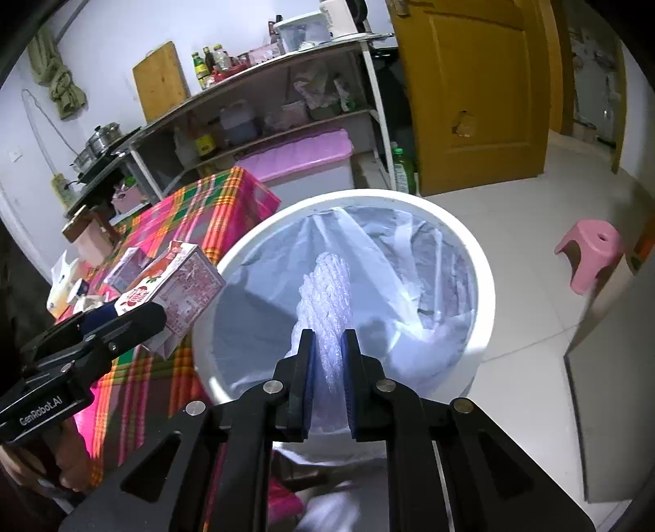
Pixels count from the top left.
How far into the scene is the bin at (483, 262), counting from the camera? No need to be exact.
16 centimeters

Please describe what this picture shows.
The picture shows a black gripper holding a piece of white bubbly packing material over a lined white bin in a kitchen, beside a table with a colourful plaid cloth.

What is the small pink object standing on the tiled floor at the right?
It is a small plastic stool.

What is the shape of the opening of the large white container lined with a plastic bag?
The opening of the container is round.

Find the distance between the yellow door at (475, 90) and the camera. No need to be exact.
66 centimeters

